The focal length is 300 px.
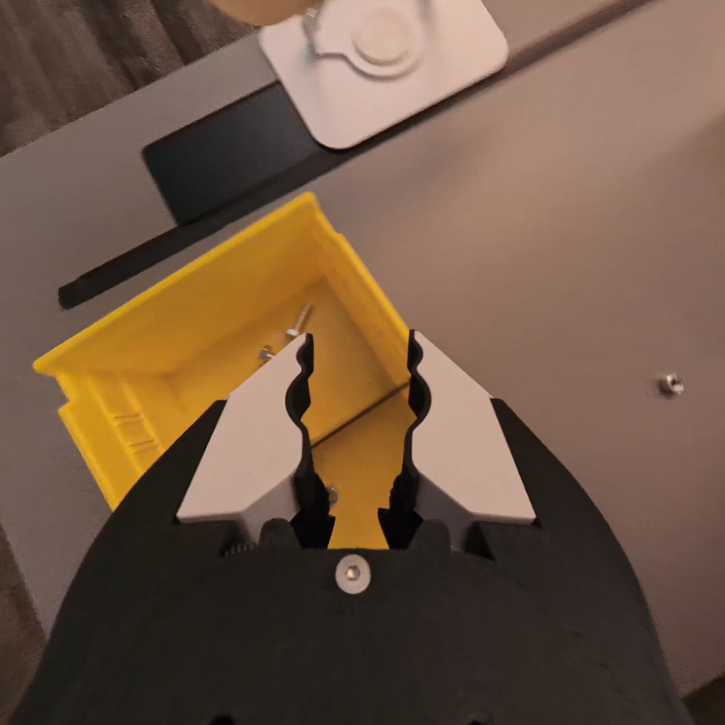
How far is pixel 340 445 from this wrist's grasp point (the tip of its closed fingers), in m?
0.164

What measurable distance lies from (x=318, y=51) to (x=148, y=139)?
0.199m

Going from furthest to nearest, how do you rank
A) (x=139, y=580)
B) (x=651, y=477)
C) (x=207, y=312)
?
(x=651, y=477), (x=207, y=312), (x=139, y=580)

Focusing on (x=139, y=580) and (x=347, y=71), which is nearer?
(x=139, y=580)

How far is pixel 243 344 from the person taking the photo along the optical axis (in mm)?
296

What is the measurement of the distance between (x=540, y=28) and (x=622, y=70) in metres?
0.097

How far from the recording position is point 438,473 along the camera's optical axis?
7.1cm

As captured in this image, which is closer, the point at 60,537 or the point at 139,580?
the point at 139,580

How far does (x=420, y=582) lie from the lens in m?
0.049

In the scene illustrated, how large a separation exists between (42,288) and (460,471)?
1.405 feet

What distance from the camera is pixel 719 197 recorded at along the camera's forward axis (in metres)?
0.304

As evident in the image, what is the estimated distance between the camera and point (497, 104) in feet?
1.037

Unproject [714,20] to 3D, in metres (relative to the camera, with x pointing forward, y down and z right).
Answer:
(0.319, -0.358, 0.370)

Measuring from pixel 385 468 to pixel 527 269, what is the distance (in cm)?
23.8

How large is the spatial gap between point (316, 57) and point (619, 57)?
12.43 inches

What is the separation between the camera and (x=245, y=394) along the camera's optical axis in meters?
0.095

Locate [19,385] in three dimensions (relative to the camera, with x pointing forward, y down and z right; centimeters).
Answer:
(29.6, 2.2, -33.4)

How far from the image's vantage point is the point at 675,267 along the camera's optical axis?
299 mm

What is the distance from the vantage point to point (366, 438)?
28.6cm

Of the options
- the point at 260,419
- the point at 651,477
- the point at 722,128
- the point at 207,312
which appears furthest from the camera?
the point at 722,128

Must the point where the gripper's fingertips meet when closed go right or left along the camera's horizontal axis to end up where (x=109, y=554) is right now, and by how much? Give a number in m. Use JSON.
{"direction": "left", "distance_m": 0.047}

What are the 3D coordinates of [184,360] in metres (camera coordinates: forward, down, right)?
(0.291, -0.002, -0.170)

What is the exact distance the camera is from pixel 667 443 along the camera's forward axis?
0.284 m

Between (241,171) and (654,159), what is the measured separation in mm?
421

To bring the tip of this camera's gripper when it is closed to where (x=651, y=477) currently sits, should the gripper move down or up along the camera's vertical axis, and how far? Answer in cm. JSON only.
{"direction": "down", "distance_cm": 12.1}

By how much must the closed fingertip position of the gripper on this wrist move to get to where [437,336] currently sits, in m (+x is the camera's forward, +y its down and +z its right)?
(0.144, -0.011, 0.074)

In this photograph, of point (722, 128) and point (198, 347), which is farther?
point (722, 128)
